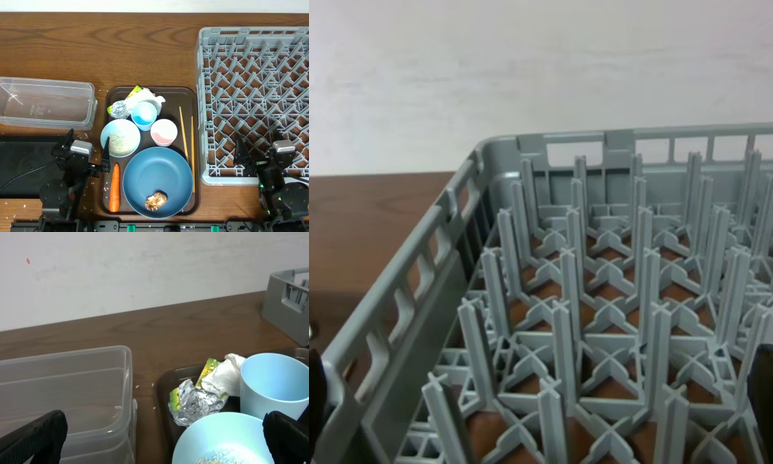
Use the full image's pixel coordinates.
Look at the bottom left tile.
farther object (the spot at (11, 332) | the bowl seen at (223, 438)): spot at (11, 332)
farther object (the spot at (242, 360) | the spot at (114, 450)): spot at (242, 360)
farther object (the spot at (250, 260) | the spot at (288, 441)): spot at (250, 260)
Distance (the spot at (91, 373), the bowl seen at (223, 438)) (m): 0.185
the spot at (251, 382) distance to camera (m): 0.254
the spot at (91, 373) depth value (m): 0.289
